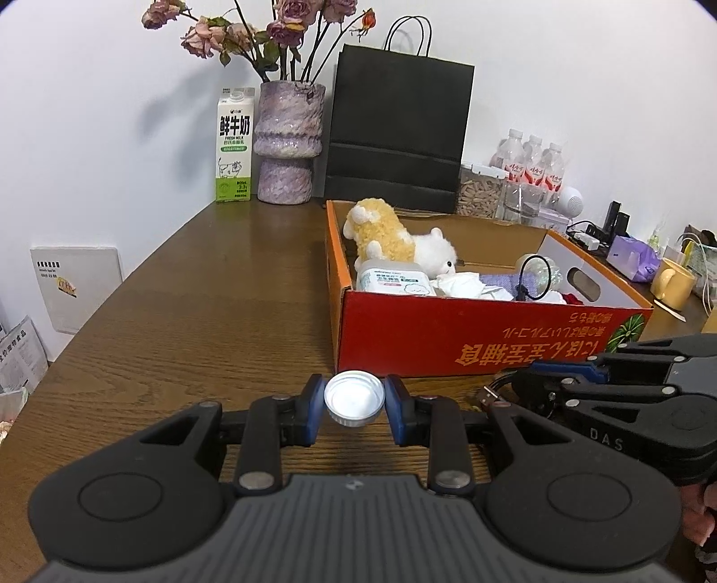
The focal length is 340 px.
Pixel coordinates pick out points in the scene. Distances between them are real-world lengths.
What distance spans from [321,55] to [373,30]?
127mm

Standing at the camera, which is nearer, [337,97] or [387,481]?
[387,481]

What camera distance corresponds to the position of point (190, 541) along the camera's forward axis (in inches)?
1.54

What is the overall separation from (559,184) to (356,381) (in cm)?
79.9

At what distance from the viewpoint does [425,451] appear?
18.9 centimetres

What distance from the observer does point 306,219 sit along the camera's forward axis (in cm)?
55.3

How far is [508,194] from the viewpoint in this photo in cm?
63.6

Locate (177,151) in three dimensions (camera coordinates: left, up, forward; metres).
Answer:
(0.416, 0.346, 0.645)

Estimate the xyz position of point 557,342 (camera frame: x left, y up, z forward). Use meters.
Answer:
(-0.168, -0.035, 0.242)

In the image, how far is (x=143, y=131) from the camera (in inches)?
23.92

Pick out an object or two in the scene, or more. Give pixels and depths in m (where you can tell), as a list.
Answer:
- red cardboard box (447, 331): 0.219 m
- purple vase (286, 143): 0.552 m
- black paper bag (399, 130): 0.564 m
- yellow mug (672, 282)
- milk carton (234, 143): 0.567 m
- white bottle cap (353, 399): 0.141 m

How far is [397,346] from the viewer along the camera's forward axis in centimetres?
22.2

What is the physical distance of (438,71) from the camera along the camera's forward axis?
19.83 inches

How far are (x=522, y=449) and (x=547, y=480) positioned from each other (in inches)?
0.51

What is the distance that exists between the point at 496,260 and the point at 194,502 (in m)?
0.48

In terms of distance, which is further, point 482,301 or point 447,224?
point 447,224

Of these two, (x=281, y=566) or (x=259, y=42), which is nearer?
(x=281, y=566)

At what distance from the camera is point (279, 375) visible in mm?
233
